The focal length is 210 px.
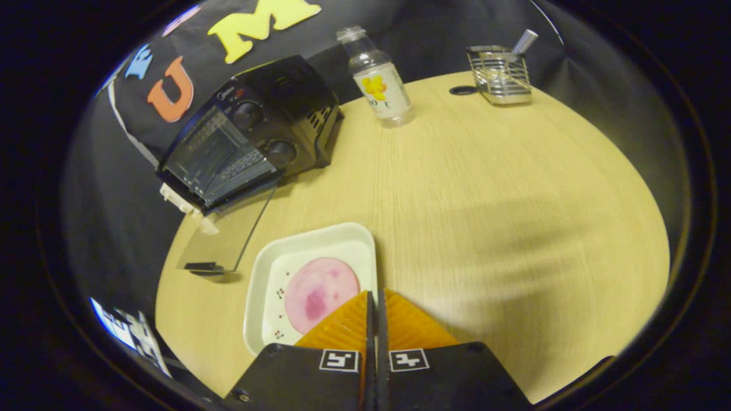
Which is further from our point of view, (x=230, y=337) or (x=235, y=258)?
(x=235, y=258)

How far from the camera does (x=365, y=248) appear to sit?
178 mm

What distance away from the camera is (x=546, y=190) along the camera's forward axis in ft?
0.453

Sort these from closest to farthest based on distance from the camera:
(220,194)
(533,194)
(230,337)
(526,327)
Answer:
(526,327)
(533,194)
(230,337)
(220,194)

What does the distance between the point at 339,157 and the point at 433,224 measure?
0.656 feet

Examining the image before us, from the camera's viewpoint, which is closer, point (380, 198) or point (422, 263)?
point (422, 263)

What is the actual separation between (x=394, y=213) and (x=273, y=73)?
27.8 centimetres

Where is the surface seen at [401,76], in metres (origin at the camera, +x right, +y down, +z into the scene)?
(0.100, -0.432, 0.502)

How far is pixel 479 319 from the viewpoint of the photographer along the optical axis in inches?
4.13

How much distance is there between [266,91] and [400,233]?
24.7 centimetres

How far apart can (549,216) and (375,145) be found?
24.3 centimetres

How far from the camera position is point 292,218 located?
0.262 meters

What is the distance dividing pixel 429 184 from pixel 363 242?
0.092 m

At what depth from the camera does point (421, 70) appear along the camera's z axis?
18.84 inches

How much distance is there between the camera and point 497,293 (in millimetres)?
111

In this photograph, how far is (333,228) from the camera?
0.187 m

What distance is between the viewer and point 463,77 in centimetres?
36.4

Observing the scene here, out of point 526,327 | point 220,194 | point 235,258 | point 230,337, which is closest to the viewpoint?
point 526,327

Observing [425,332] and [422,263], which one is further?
[422,263]

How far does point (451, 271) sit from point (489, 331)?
2.33 inches

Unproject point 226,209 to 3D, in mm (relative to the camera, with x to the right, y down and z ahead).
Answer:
(-294, 8, 374)

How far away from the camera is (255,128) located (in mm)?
226

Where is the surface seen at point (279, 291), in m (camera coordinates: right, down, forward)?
(-0.088, 0.098, 0.184)
